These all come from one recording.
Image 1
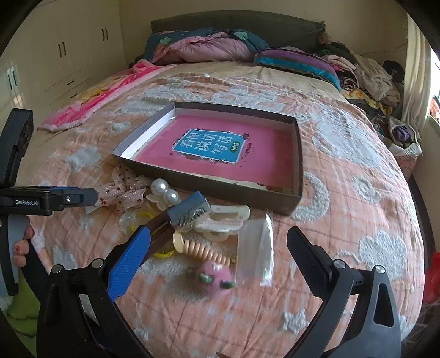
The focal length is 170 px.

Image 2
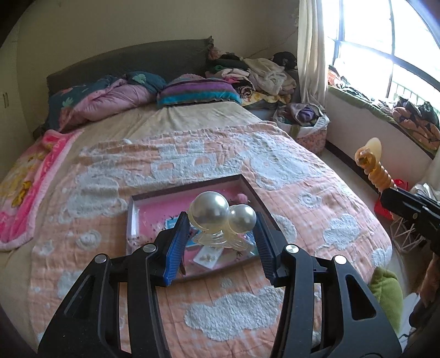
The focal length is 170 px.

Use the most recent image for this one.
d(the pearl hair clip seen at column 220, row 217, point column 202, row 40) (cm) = 223.2
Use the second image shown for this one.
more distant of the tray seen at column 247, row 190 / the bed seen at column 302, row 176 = bed
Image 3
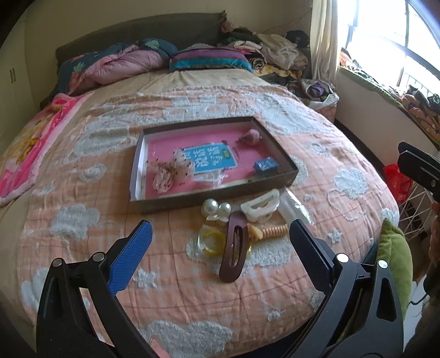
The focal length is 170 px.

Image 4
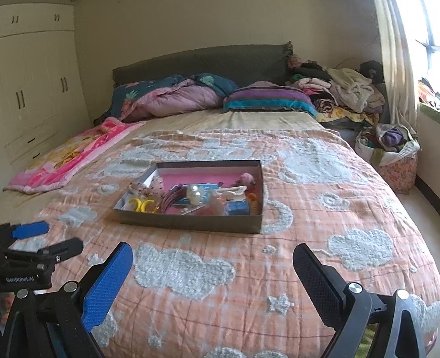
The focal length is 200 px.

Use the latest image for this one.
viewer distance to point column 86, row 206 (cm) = 45.1
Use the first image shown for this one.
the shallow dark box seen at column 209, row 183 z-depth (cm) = 20.6
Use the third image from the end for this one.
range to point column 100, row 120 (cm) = 98.1
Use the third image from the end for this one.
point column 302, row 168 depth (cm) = 53.8
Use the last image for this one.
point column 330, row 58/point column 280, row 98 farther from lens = point column 330, row 58
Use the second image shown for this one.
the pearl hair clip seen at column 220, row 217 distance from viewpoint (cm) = 9.6
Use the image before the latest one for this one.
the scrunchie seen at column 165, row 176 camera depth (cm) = 28.5
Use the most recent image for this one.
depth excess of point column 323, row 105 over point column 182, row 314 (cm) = 120.4
